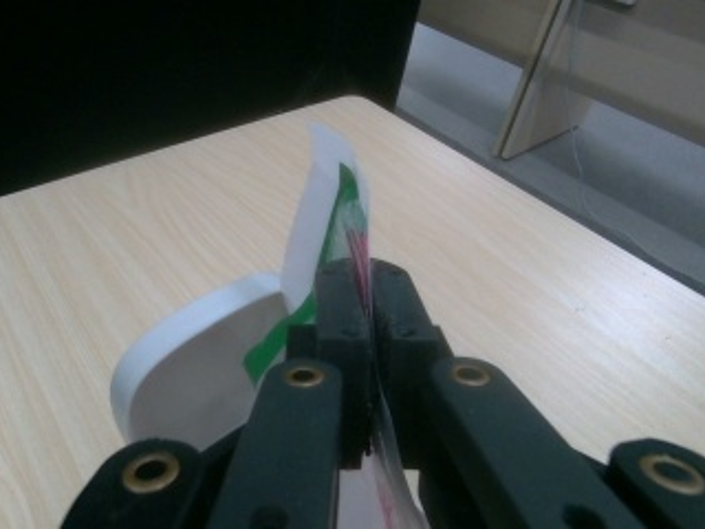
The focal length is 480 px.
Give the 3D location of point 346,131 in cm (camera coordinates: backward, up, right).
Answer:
(-58.3, 16.2, -0.8)

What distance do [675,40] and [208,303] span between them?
1.656 m

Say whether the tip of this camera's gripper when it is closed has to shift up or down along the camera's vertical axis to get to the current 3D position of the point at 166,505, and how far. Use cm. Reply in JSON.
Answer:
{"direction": "down", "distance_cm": 2.0}

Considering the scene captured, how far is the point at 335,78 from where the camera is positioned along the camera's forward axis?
3.840ft

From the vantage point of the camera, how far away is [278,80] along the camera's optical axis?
1.014 meters

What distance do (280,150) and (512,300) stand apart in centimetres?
29.1

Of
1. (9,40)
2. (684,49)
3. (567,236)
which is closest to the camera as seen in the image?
(567,236)

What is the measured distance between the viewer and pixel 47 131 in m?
0.659

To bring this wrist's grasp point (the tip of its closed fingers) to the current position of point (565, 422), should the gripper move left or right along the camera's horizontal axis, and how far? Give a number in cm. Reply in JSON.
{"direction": "right", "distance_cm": 14.5}

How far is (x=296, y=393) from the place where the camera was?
66mm

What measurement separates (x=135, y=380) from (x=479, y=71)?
2652mm

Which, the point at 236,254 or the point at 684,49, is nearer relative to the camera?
the point at 236,254

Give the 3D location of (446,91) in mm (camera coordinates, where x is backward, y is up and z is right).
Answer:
(-2264, 804, 430)

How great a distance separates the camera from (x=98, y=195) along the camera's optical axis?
1.437ft

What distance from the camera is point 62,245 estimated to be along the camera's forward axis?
0.386 meters

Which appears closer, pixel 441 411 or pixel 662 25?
pixel 441 411

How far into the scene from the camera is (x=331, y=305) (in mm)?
90

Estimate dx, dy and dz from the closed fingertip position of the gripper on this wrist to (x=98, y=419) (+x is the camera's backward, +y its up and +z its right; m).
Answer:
(-0.174, -0.091, -0.159)

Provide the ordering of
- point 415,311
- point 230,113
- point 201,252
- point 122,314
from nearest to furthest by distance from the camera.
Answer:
1. point 415,311
2. point 122,314
3. point 201,252
4. point 230,113

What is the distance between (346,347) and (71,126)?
76.7cm

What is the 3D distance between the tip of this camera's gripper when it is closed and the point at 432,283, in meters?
0.312

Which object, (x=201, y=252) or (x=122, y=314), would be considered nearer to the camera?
(x=122, y=314)

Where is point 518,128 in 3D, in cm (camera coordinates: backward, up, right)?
(-178.0, 49.0, 59.6)

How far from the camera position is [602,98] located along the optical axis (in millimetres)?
1570

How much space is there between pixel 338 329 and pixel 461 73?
8.542 ft

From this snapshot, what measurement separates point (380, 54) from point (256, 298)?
1.256 meters

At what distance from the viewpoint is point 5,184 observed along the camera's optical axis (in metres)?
0.649
